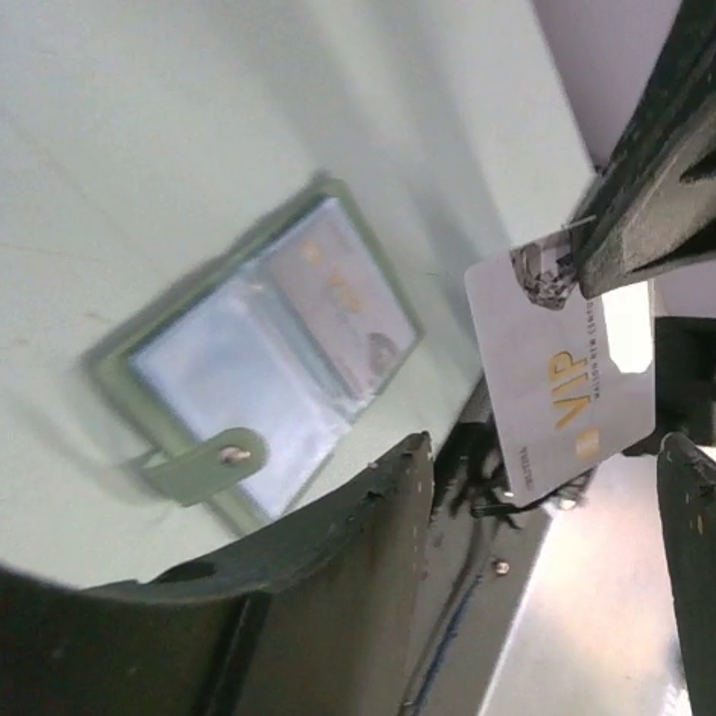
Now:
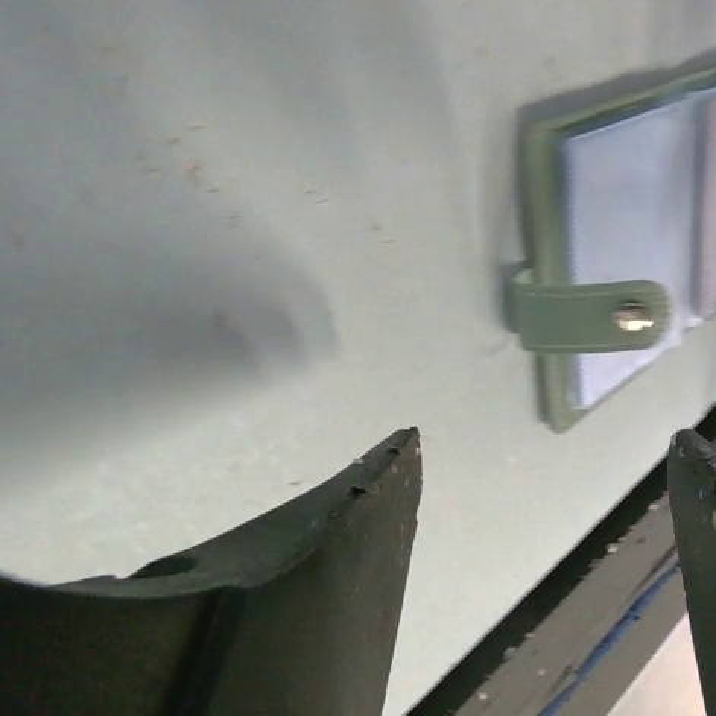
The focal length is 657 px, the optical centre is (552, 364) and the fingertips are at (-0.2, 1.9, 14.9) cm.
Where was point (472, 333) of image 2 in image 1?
[134, 515]
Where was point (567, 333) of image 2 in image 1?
[205, 482]
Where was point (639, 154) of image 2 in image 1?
[214, 331]
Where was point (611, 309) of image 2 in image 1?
[218, 456]
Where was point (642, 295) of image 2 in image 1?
[233, 439]
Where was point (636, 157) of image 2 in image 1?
[213, 334]
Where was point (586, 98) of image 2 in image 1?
[142, 318]
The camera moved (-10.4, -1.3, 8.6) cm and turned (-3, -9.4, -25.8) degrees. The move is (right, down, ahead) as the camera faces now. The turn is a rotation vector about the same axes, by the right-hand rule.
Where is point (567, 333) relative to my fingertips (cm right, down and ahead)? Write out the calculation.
Match in image 1: (205, 482)
Lens distortion: small
With the camera's turn undone = (205, 482) rotated by (3, 9.4, 25.8) degrees = (323, 313)
Parallax in x = 323 - 567 = -244 px
Pixels from centre = 323 - 552 = -229 px
Depth = (focal length · move right - pixels from centre · move ahead) / parallax = (657 · (-10.4) - (-229) · 8.6) / (-244) = (-6832.8 - (-1969.4)) / (-244) = -4863.4 / (-244) = 19.9 cm
Right of the camera = (x - centre x) · depth / focal length = (567 - 552) · 19.9 / 657 = 0.5 cm
Down from the camera = (y - centre y) · depth / focal length = (333 - 364) · 19.9 / 657 = -0.9 cm
Offset = (right, down, depth) - fingertips = (0.5, -0.9, 19.9) - (-0.2, 1.9, 14.9) = (0.7, -2.8, 5.0) cm
Between the fingers? no
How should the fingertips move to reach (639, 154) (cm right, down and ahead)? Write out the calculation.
Match in image 1: (214, 331)
Lens distortion: small
With the camera's turn undone = (214, 331) rotated by (3, 9.4, 25.8) degrees = (387, 187)
Parallax in x = 387 - 639 = -252 px
Pixels from centre = 387 - 552 = -165 px
Depth = (focal length · move right - pixels from centre · move ahead) / parallax = (657 · (-10.4) - (-165) · 8.6) / (-252) = (-6832.8 - (-1419)) / (-252) = -5413.8 / (-252) = 21.5 cm
Right of the camera = (x - centre x) · depth / focal length = (639 - 552) · 21.5 / 657 = 2.8 cm
Down from the camera = (y - centre y) · depth / focal length = (154 - 364) · 21.5 / 657 = -6.9 cm
Offset = (right, down, depth) - fingertips = (2.8, -6.9, 21.5) - (-0.2, 1.9, 14.9) = (3.0, -8.8, 6.6) cm
Between the fingers? no
